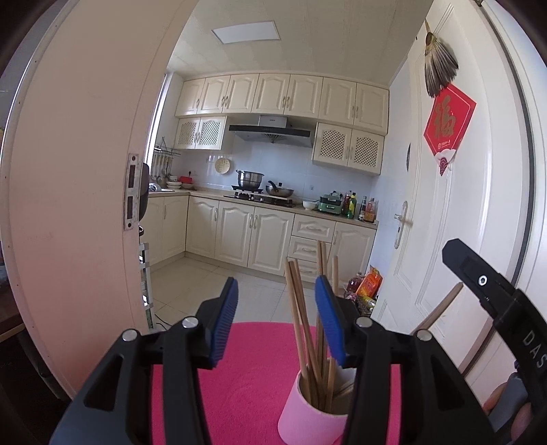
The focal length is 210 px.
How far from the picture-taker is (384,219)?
166.0 cm

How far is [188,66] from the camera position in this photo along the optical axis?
1816 millimetres

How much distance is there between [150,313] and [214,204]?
148.5cm

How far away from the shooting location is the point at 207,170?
2.644 meters

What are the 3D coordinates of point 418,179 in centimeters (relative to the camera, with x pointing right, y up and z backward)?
(66.1, 23.0, -79.0)

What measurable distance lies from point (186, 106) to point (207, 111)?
1.200ft

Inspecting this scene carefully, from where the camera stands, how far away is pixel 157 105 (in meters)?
1.983

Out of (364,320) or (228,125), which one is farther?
(228,125)

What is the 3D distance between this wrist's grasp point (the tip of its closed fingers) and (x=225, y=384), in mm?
221

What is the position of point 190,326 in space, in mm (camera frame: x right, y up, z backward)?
(-34, -39, -74)

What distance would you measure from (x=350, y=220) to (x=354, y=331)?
6.413ft

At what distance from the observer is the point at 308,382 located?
0.161 m

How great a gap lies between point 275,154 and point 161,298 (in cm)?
194.8

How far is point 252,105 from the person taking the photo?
204.2cm

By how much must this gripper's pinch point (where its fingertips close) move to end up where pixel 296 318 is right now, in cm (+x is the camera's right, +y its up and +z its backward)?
(1.9, -4.6, -4.9)

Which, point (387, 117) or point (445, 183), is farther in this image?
point (387, 117)

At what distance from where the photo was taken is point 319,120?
1963 mm

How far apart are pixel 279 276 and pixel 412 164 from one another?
1.659 m

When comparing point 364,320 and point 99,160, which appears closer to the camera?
point 364,320

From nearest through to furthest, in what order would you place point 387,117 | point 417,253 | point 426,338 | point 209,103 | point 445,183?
point 426,338 → point 445,183 → point 417,253 → point 387,117 → point 209,103

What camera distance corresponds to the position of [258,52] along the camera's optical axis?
1.543m

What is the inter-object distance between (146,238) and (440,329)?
2066mm

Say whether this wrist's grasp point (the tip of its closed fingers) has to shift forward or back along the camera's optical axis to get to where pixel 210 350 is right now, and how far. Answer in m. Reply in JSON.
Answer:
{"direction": "back", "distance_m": 0.063}

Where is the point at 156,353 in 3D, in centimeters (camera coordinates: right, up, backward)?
(-4.7, -4.9, -6.3)

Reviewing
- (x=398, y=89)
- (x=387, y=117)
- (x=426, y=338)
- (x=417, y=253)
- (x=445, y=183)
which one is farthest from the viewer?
(x=387, y=117)

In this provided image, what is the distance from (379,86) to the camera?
5.506ft

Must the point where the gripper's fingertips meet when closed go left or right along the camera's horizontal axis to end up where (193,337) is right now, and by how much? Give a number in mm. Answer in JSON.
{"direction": "left", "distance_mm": 32}
